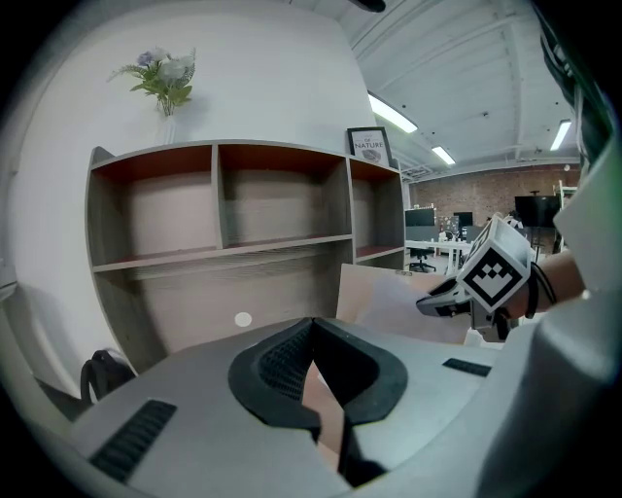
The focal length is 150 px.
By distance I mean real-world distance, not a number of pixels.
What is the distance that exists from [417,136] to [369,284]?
12.486 feet

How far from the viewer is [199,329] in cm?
34.2

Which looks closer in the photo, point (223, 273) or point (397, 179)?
point (223, 273)

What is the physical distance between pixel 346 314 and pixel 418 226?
2.634 meters

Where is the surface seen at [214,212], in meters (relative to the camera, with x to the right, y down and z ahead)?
(-0.178, -0.066, 0.238)

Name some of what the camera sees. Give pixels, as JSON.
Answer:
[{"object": "folder", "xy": [374, 298]}]

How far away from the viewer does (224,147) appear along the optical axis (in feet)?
0.780

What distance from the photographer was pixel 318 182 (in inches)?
18.44

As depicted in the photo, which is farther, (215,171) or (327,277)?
(327,277)

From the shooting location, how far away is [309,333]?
0.096m

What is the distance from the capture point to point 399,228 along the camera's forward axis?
0.500 metres

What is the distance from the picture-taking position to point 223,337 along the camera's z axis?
1.229ft

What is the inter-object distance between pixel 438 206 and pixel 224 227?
6.134 m

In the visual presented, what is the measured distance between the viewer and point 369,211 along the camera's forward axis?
578 millimetres

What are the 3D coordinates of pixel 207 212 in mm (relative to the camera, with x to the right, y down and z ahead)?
(-273, -94, 334)

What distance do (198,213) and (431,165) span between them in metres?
5.737

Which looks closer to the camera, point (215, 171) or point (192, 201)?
point (215, 171)

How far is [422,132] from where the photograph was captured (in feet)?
7.298
